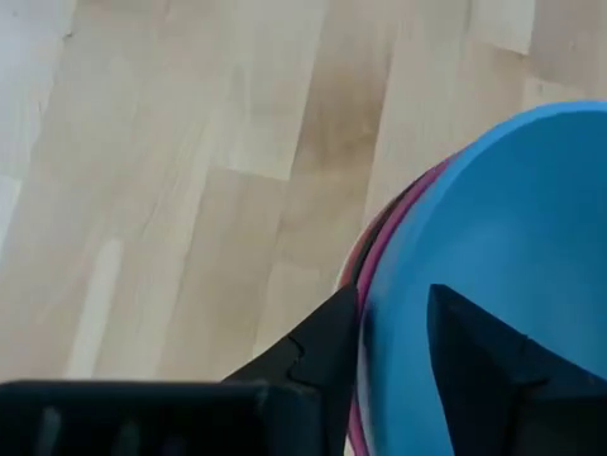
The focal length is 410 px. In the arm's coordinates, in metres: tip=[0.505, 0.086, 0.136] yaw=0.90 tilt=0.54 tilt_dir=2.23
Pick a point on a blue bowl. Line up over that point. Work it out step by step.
Blue bowl: at (583, 223)
Where the gripper would land: (395, 303)
Offset right in the picture ≈ 0.083 m
Offset up in the picture ≈ 0.031 m
Picture right, in the arm's axes = (cos(yaw), sin(yaw)) = (cos(0.90), sin(0.90)) = (0.622, 0.783)
Picture up, in the arm's axes = (-sin(yaw), cos(yaw)) = (-0.783, 0.622)
Move = offset right × picture right + offset up × picture up = 0.083 × (0.622, 0.783) + 0.031 × (-0.783, 0.622) = (0.027, 0.084) m
Goal = tip + move = (0.505, 0.086) + (0.027, 0.084) = (0.532, 0.170) m
Distance to move = √(0.027² + 0.084²) = 0.088 m
Lined up before moving (within 0.02 m)? 0.088 ≥ 0.02, so no
